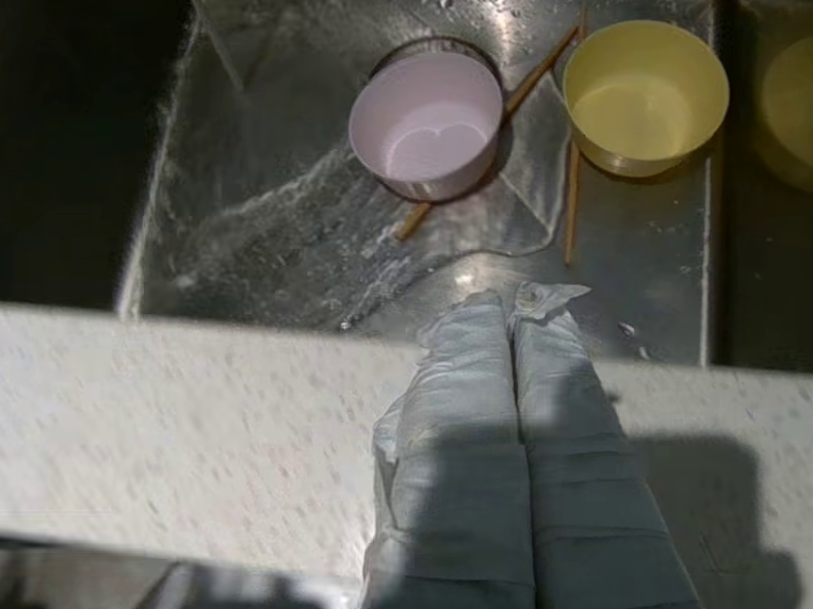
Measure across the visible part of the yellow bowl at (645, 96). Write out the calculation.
Real span: about 11.7 cm
Edge pixels: (569, 113), (727, 78)
Span in the image = sqrt((727 - 569)^2 + (113 - 78)^2) = 162 px
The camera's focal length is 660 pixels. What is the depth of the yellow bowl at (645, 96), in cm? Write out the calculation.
Distance from the camera = focal length * real span / span in the image = 660 * 11.7 / 162 = 47.7 cm
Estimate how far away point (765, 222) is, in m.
0.457
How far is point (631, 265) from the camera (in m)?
0.496
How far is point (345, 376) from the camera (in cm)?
27.2
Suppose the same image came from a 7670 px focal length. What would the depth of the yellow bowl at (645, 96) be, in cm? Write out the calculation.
Distance from the camera = focal length * real span / span in the image = 7670 * 11.7 / 162 = 553.9 cm
